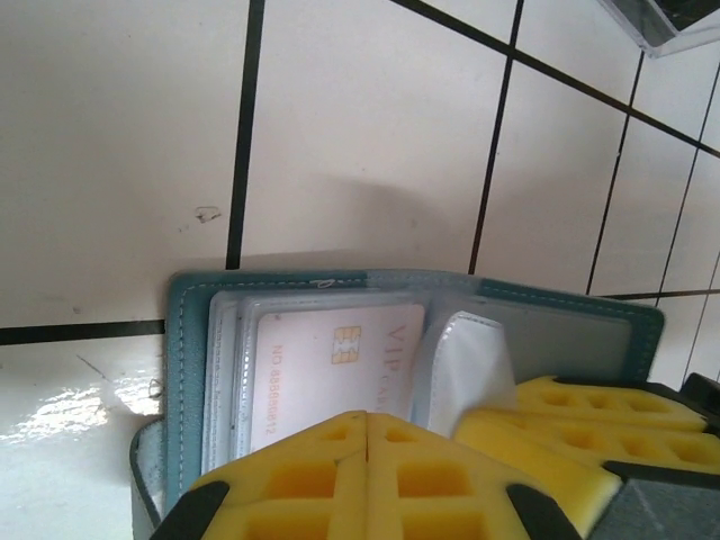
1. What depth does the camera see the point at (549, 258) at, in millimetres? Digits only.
212
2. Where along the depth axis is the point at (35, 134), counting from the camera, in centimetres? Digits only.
9.1
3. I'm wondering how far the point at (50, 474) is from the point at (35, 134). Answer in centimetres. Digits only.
8.0
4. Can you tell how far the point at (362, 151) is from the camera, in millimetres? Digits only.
138
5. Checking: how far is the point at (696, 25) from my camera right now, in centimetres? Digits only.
20.4
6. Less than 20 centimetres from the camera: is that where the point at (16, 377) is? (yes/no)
yes
